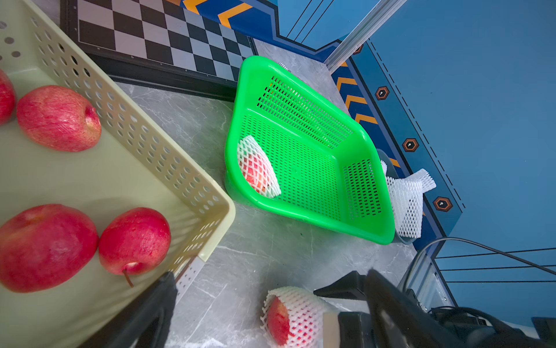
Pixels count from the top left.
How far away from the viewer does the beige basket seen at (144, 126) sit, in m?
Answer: 0.208 metres.
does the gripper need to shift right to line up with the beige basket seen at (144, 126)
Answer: No.
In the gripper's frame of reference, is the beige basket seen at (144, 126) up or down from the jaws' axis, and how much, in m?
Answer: 0.034 metres up.
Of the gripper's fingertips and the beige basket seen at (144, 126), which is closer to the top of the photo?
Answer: The beige basket seen at (144, 126).
